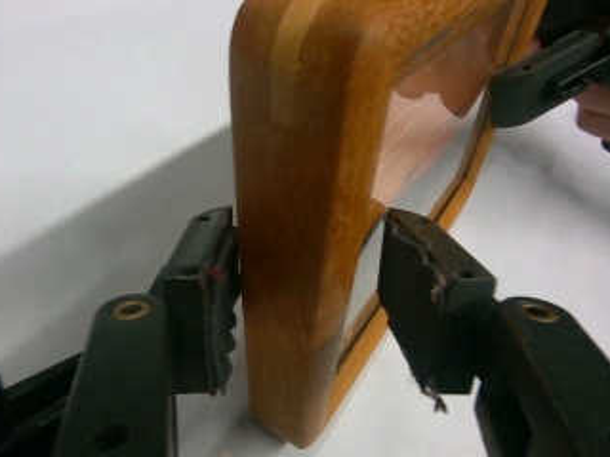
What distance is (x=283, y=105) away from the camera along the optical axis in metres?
0.060

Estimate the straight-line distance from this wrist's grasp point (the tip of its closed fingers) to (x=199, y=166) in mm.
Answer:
83

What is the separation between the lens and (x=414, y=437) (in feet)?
0.496

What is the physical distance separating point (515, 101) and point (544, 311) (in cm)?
12.5

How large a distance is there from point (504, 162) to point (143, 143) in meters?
0.226

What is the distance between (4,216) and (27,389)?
97mm

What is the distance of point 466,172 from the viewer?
0.694ft

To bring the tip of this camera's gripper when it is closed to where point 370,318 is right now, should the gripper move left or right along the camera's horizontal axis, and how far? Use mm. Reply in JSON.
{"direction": "right", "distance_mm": 27}

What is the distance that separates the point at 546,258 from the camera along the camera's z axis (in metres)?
0.242

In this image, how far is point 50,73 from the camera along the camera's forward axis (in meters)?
0.170

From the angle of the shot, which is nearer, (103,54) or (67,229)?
(67,229)

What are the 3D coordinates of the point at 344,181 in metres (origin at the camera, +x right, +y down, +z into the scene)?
(0.006, -0.007, 0.062)

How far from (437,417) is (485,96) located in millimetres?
135

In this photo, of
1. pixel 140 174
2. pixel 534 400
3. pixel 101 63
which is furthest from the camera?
pixel 101 63

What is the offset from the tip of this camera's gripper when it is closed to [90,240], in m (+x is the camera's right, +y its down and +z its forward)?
(-0.071, 0.009, 0.032)

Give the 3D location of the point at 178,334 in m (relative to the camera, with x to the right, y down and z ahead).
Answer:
(-0.023, 0.020, 0.075)

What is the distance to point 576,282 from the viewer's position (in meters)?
0.240

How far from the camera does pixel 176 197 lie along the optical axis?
163 millimetres

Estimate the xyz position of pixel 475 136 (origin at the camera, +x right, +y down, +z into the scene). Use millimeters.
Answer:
(78, -43, 198)

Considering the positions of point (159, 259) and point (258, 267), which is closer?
point (258, 267)

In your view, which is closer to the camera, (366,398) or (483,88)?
(366,398)

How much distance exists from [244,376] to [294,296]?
6.7cm

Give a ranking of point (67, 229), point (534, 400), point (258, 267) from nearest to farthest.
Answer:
point (534, 400) → point (258, 267) → point (67, 229)

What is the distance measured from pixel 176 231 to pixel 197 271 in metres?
0.086

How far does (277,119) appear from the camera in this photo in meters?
0.062

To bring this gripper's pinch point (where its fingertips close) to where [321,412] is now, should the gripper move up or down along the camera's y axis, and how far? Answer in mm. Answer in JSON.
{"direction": "down", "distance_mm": 49}

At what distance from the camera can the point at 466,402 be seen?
168 millimetres
